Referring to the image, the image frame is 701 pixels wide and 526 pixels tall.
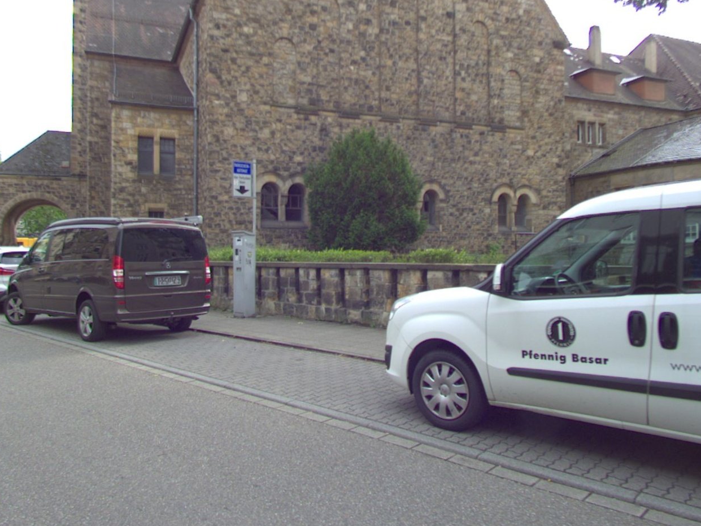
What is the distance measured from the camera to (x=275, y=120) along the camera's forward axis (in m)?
20.5

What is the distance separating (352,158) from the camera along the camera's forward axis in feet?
62.9

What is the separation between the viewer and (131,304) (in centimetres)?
849

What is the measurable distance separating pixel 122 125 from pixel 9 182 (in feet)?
77.9

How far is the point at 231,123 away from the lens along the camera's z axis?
19.8m

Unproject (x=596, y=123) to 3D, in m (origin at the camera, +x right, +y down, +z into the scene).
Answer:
(12.81, -7.14, 29.98)

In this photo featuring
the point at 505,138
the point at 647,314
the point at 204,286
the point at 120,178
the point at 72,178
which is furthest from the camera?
the point at 72,178

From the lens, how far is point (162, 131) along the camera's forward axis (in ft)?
69.2

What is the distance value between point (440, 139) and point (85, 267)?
17.3 metres

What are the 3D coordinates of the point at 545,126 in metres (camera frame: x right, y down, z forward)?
(8.75, -5.99, 25.65)

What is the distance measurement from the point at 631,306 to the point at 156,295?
707 cm

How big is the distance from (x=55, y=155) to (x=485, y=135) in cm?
3280

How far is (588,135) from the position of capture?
29789 mm

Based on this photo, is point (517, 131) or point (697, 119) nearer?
point (517, 131)

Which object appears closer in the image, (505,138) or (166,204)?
(166,204)

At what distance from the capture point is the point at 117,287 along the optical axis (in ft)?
27.6

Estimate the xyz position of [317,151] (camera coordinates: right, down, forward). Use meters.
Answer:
(-1.29, -4.13, 21.14)

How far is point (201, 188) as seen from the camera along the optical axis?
20.7 meters

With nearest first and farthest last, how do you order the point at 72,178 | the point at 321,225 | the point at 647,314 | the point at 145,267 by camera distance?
1. the point at 647,314
2. the point at 145,267
3. the point at 321,225
4. the point at 72,178

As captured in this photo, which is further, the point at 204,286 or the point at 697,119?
the point at 697,119

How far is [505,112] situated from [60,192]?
3167 centimetres

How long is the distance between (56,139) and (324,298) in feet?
132

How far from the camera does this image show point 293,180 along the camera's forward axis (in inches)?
816
